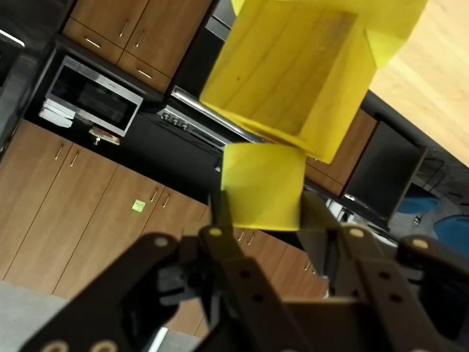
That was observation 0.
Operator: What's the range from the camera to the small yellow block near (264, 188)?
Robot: 15.5 cm
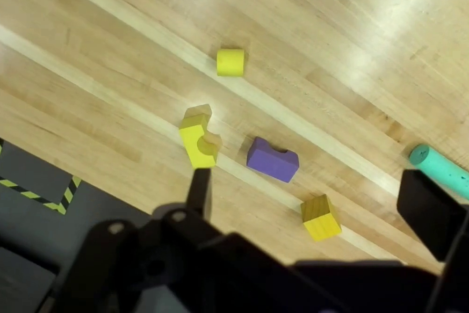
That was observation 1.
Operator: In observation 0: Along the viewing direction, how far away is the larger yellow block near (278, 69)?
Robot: 14.0 cm
